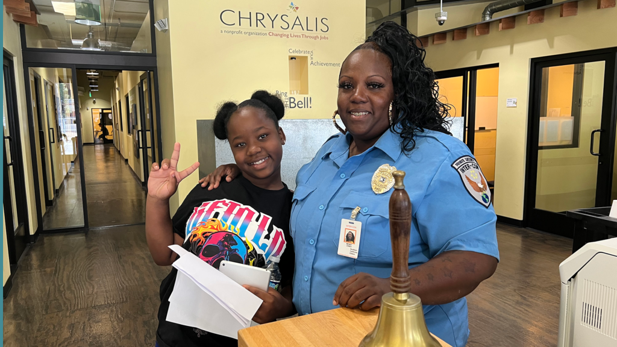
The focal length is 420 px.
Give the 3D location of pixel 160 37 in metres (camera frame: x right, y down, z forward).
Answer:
(-1.77, -1.64, 5.03)

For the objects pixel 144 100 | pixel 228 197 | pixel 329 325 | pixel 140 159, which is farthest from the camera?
pixel 140 159

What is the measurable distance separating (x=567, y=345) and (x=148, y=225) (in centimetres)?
153

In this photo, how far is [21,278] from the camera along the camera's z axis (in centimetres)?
384

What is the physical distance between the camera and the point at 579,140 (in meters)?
4.89

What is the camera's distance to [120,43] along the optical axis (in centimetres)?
969

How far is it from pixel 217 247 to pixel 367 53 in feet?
2.35

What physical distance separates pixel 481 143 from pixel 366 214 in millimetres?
7048

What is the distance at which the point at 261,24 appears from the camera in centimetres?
453

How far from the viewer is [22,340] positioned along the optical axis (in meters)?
2.76

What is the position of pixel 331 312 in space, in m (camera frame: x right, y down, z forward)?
(0.05, 0.30, 0.89)

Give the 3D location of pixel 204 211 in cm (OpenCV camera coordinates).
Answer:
(-33, 12, 133)

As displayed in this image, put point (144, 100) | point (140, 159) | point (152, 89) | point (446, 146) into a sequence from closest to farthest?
point (446, 146) < point (152, 89) < point (144, 100) < point (140, 159)

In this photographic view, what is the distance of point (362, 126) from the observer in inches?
45.4

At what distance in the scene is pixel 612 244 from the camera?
4.57 ft

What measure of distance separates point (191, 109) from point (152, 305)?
2054mm

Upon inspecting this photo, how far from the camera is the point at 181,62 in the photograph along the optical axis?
14.2 feet

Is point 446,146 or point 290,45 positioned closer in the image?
point 446,146

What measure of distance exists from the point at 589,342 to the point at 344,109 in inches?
46.4

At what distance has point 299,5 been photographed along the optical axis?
4641mm

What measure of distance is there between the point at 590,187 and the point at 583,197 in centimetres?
16

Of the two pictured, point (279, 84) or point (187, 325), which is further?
point (279, 84)

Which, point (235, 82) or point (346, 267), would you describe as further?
point (235, 82)
